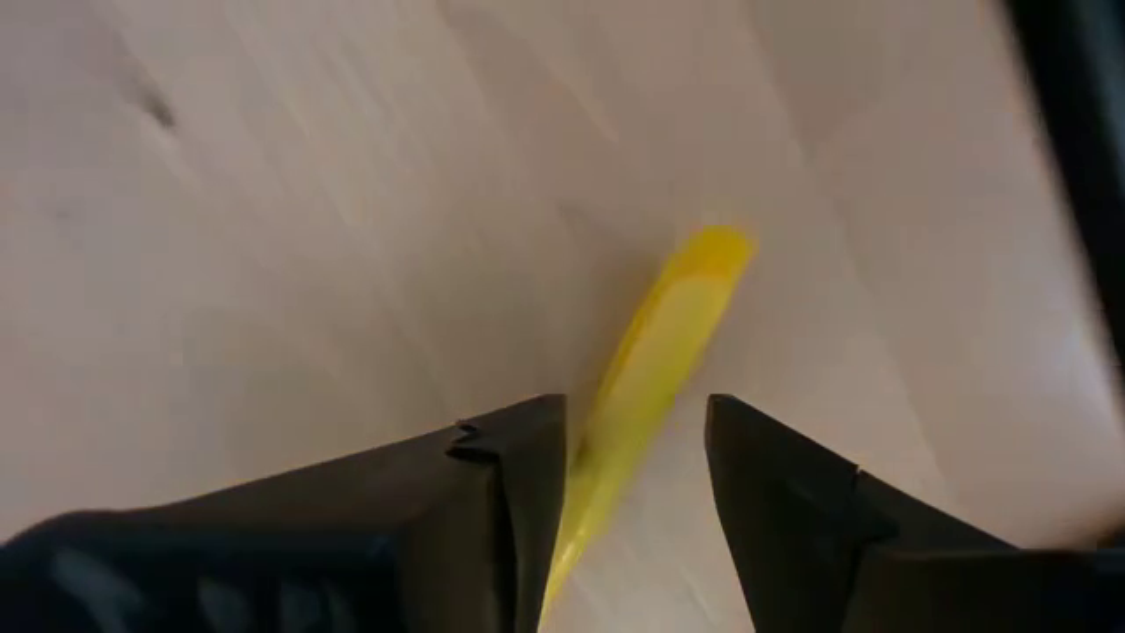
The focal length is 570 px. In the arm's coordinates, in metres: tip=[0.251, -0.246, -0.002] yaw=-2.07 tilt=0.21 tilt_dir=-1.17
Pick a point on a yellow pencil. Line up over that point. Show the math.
Yellow pencil: pixel (654, 373)
Spot straight below the gripper: (619, 420)
Gap right in the image ≈ 0.006 m
Gap up in the image ≈ 0.009 m
Image right, in the arm's axes = (cos(yaw), sin(yaw)) = (cos(-2.07), sin(-2.07)) = (-0.479, -0.878)
Image up, in the arm's axes = (-sin(yaw), cos(yaw)) = (0.878, -0.479)
Move = gap right · image right + gap up · image up = 0.006 · (-0.479, -0.878) + 0.009 · (0.878, -0.479) = (0.005, -0.010) m
New position = tip + move = (0.251, -0.246) + (0.005, -0.010) = (0.256, -0.256) m
Distance to move = √(0.005² + (-0.010)²) = 0.011 m
Lined up before moving (within 0.02 m)? 0.011 < 0.02, so yes
